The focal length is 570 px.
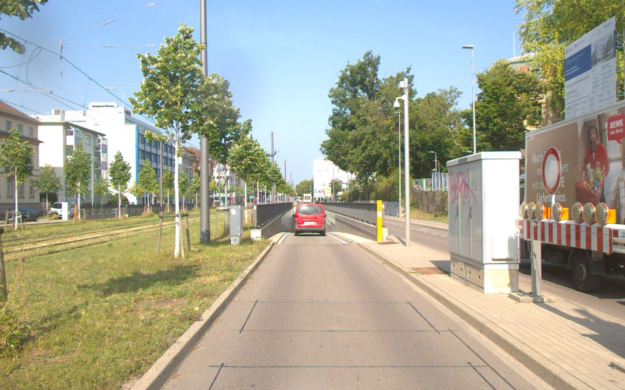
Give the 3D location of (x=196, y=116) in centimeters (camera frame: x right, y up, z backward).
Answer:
(-318, 207, -1564)

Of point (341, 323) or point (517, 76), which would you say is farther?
point (517, 76)

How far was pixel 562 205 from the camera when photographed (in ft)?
34.3

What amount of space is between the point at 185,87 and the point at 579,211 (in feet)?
33.8

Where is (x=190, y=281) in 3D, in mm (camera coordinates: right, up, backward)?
(-2201, -1496, -10246)

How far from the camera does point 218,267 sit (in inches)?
502

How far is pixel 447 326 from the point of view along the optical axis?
713cm

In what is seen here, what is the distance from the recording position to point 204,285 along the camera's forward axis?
9524 mm

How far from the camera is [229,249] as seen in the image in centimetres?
1817

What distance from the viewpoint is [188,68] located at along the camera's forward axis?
49.4 feet

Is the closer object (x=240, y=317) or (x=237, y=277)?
(x=240, y=317)

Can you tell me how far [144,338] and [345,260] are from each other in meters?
10.6

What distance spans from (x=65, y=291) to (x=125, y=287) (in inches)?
46.6

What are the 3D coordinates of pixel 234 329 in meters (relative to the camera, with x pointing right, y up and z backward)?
(-0.97, -1.61, -7.09)

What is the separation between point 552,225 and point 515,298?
4.91 ft

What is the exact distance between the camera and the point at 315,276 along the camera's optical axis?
12.2 meters

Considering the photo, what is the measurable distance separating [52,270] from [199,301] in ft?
23.6

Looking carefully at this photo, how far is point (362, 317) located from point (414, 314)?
2.60 feet

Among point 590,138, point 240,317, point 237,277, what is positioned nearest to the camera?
point 240,317

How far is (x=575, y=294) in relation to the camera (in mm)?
9751

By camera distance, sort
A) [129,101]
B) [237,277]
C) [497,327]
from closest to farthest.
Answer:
1. [497,327]
2. [237,277]
3. [129,101]

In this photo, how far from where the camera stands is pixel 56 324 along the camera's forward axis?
7.06 m

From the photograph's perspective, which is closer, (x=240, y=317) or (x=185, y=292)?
(x=240, y=317)
